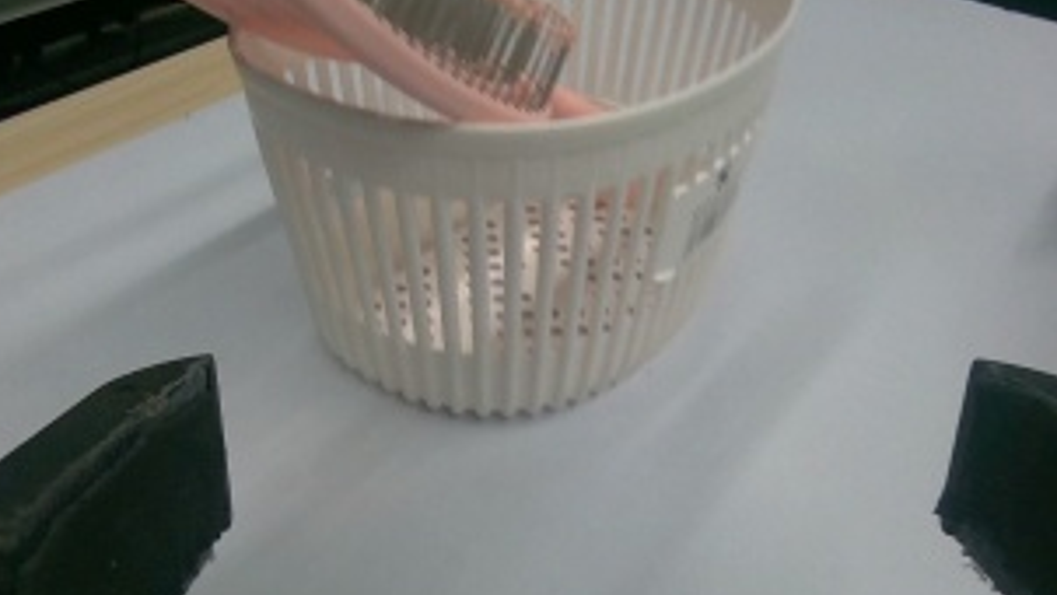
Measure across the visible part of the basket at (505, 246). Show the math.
Actual size: about 13.0 cm
Edge pixels: (291, 235), (771, 83)
Apparent size = sqrt((771 - 291)^2 + (235 - 83)^2) = 503 px
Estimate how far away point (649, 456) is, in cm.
22.2
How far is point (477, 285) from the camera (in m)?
0.183
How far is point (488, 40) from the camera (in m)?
0.167
